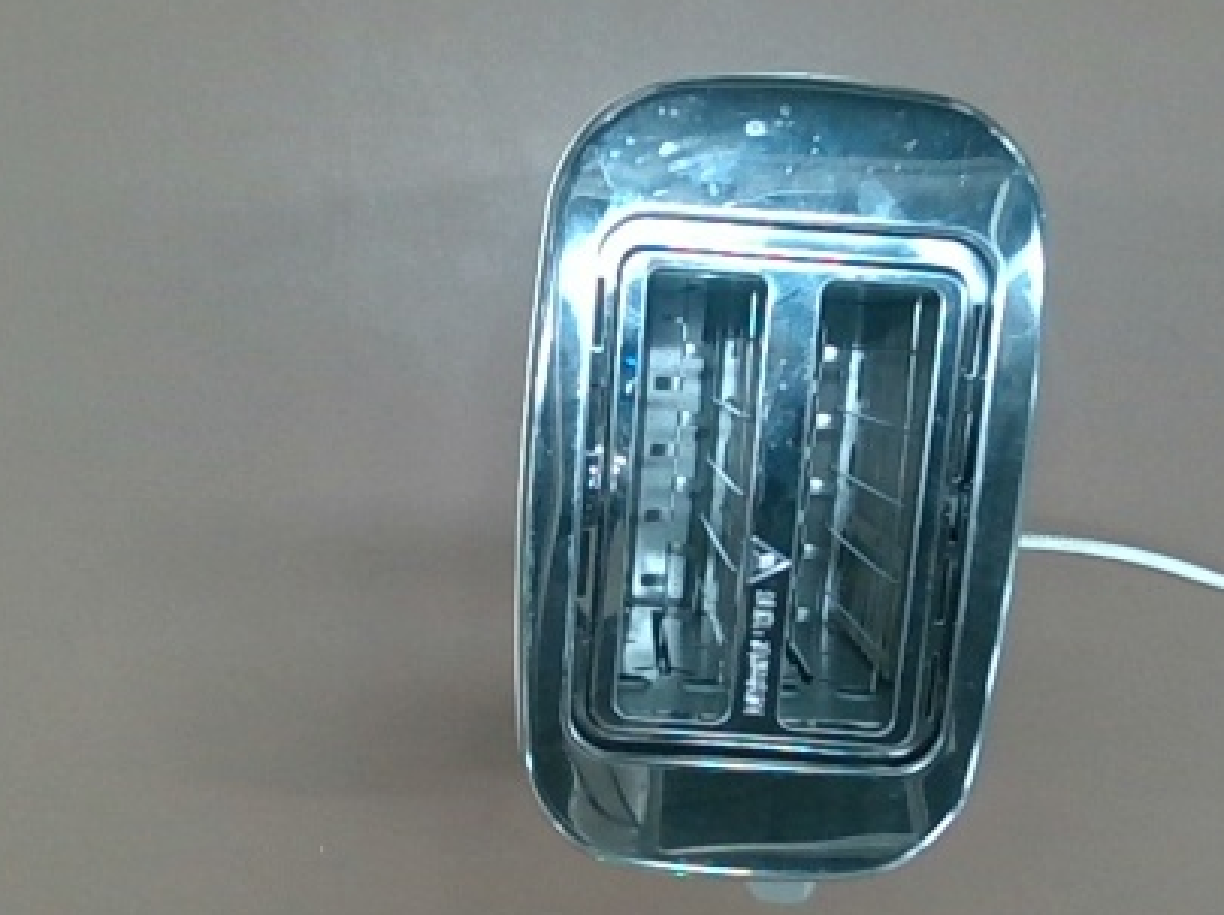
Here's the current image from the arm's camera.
Quick check: the toaster wider than 10 in? True or false?
false
The toaster, length end to end?
I'd say 9.8 in.
